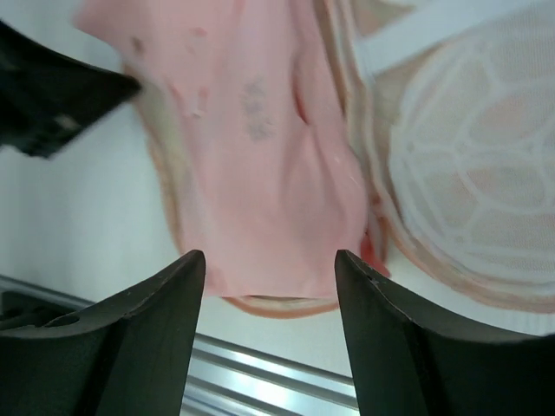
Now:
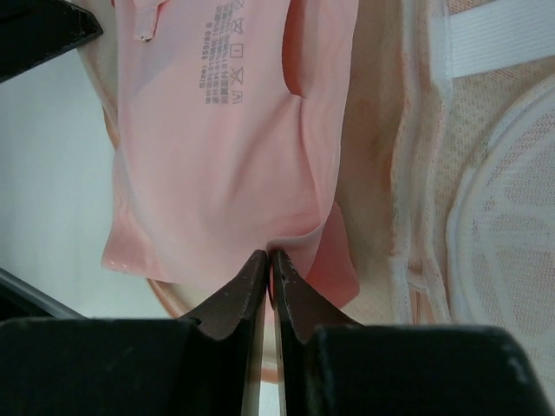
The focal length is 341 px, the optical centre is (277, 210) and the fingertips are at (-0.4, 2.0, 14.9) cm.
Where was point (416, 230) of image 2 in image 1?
[369, 173]
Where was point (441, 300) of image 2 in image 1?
[396, 217]
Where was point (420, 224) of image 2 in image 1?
[370, 169]
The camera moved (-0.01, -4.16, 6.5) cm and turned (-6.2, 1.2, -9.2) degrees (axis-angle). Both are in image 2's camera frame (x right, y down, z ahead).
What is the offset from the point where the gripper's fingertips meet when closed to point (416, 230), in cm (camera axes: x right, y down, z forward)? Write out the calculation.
Same point in image 1: (369, 173)
Lens distortion: small
Corrected for the turn = (369, 173) rotated by (6.2, -1.2, 9.2) degrees = (370, 150)
Disparity in y = 150 - 230 = -80 px
Pixels from centre = 150 - 210 = -60 px
Depth = (focal length * move down - pixels from centre * move ahead) / disparity = (341 * (-4.16) - (-60) * 6.5) / (-80) = (-1418.56 - (-390)) / (-80) = -1028.56 / (-80) = 12.9 cm
Right of the camera = (x - centre x) * depth / focal length = (416 - 277) * 12.9 / 341 = 5.3 cm
Down from the camera = (y - centre y) * depth / focal length = (230 - 210) * 12.9 / 341 = 0.8 cm
Offset = (right, down, depth) - fingertips = (5.3, 0.8, 12.9) - (-0.4, 2.0, 14.9) = (5.7, -1.2, -2.0) cm
Would the fingertips close on that exact spot? no
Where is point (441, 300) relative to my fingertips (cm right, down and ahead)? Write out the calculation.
Same point in image 1: (396, 217)
Lens distortion: small
Corrected for the turn = (396, 217) rotated by (6.2, -1.2, 9.2) degrees = (388, 199)
Disparity in y = 199 - 300 = -101 px
Pixels from centre = 199 - 210 = -11 px
Depth = (focal length * move down - pixels from centre * move ahead) / disparity = (341 * (-4.16) - (-11) * 6.5) / (-101) = (-1418.56 - (-71.5)) / (-101) = -1347.06 / (-101) = 13.3 cm
Right of the camera = (x - centre x) * depth / focal length = (441 - 277) * 13.3 / 341 = 6.4 cm
Down from the camera = (y - centre y) * depth / focal length = (300 - 210) * 13.3 / 341 = 3.5 cm
Offset = (right, down, depth) - fingertips = (6.4, 3.5, 13.3) - (-0.4, 2.0, 14.9) = (6.8, 1.5, -1.6) cm
Would the fingertips close on that exact spot? no
